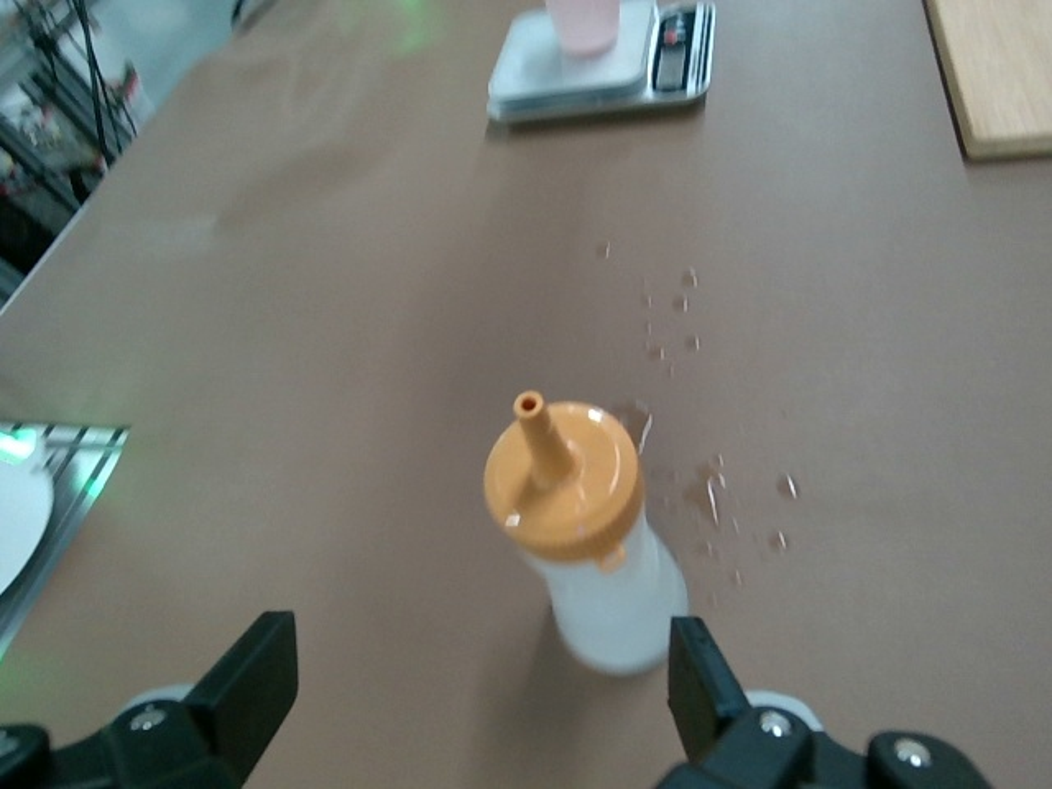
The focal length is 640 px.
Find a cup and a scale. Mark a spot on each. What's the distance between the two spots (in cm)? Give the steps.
Cup: at (576, 25), depth ~ 54.9 cm
Scale: at (655, 66), depth ~ 56.6 cm
Gap across the image ~ 7.7 cm
Depth gap = 56.6 - 54.9 = 1.7 cm
Distance = sqrt(gap across the image**2 + depth gap**2) = sqrt(7.7**2 + 1.7**2) = 7.9 cm
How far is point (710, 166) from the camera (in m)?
0.510
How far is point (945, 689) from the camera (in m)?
0.284
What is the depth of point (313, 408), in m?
0.475
